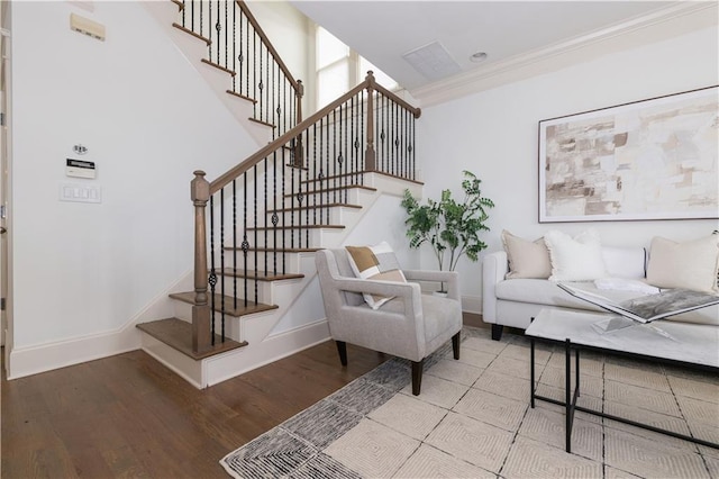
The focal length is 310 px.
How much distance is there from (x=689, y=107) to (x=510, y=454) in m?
3.15

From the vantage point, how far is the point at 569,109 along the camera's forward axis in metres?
3.09

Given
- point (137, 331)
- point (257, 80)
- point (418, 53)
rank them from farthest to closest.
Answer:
point (257, 80) > point (418, 53) > point (137, 331)

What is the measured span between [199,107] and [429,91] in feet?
8.68

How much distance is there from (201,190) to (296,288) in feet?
3.21

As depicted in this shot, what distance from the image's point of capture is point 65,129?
2.24m

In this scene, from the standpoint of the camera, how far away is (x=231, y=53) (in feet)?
13.3

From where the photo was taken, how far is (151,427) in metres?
1.49

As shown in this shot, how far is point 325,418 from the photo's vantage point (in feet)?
5.15

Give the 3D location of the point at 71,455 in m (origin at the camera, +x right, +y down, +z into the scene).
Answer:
(-1.22, 0.91, 1.31)

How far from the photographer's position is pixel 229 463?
1252 millimetres

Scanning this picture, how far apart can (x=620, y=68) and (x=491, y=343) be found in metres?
2.78

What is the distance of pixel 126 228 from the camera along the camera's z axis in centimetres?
252

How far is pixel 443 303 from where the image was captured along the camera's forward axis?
7.09 feet

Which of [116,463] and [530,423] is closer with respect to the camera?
[116,463]

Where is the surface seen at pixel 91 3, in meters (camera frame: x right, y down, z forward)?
(-2.03, -1.78, 2.36)

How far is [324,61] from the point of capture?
17.3 feet

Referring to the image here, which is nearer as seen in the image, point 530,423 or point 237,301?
point 530,423

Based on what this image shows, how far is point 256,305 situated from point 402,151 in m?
2.72

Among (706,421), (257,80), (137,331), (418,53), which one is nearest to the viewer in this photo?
(706,421)

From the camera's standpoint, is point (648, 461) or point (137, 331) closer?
point (648, 461)

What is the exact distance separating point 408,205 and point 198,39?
269 cm

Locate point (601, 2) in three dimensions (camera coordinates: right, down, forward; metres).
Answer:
(1.95, -1.90, 2.50)
